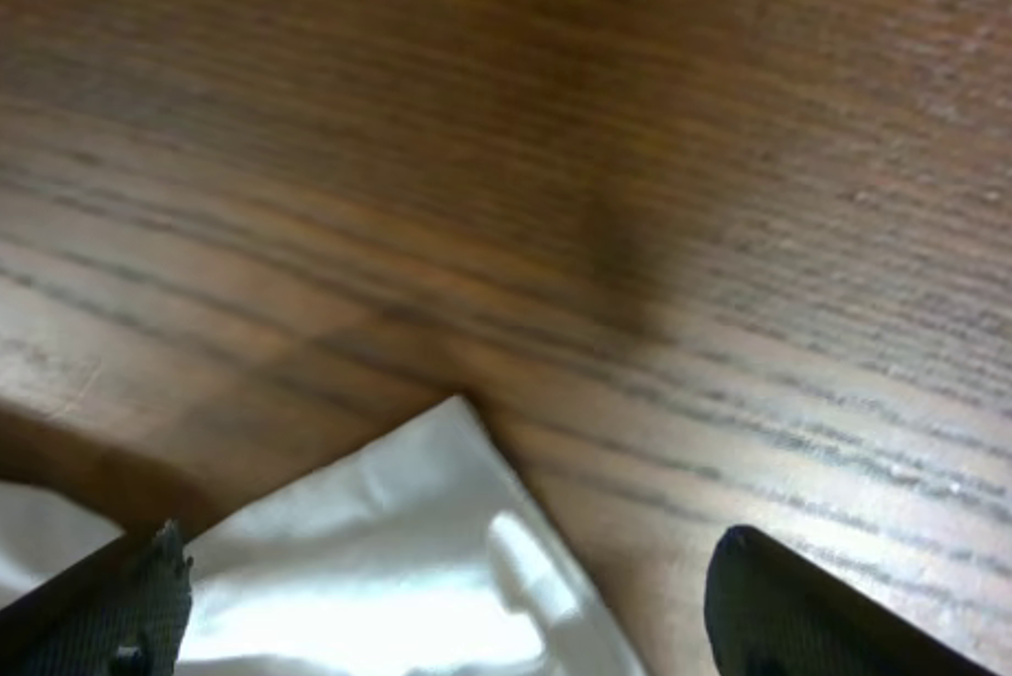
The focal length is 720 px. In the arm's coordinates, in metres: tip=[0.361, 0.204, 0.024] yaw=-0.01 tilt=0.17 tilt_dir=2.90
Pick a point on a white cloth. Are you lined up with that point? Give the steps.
White cloth: at (392, 582)
Going straight down, the gripper lands at: (477, 427)
Gap right in the image ≈ -0.015 m
Gap up in the image ≈ -0.034 m
Image right, in the arm's axes = (cos(yaw), sin(yaw)) = (cos(-0.01), sin(-0.01)) = (1.000, -0.010)
Image up, in the arm's axes = (-sin(yaw), cos(yaw)) = (0.010, 1.000)
Move = gap right * image right + gap up * image up = -0.015 * (1.000, -0.010) + (-0.034) * (0.010, 1.000) = (-0.015, -0.034) m
New position = tip + move = (0.361, 0.204) + (-0.015, -0.034) = (0.346, 0.170) m
Length of the move = sqrt((-0.015)^2 + (-0.034)^2) = 0.037 m
Lined up (within 0.02 m)? 0.037 >= 0.02, so no
